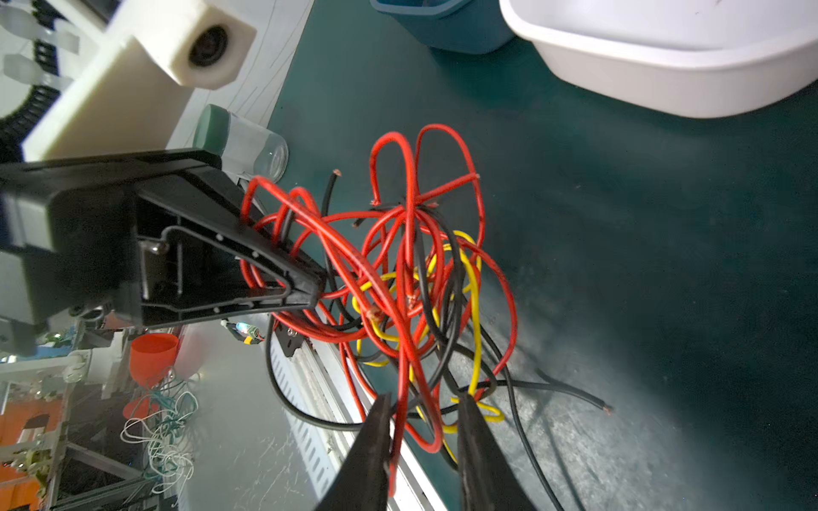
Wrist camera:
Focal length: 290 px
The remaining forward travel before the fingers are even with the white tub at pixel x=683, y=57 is 0.07 metres.
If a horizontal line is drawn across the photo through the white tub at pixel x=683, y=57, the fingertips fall below it.
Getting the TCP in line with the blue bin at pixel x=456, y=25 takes 0.03 metres right and 0.13 metres up.
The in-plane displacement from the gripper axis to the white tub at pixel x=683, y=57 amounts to 0.10 metres right and 0.10 metres up.
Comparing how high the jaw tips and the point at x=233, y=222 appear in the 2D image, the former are lower.
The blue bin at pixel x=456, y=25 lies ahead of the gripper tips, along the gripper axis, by 0.20 metres.
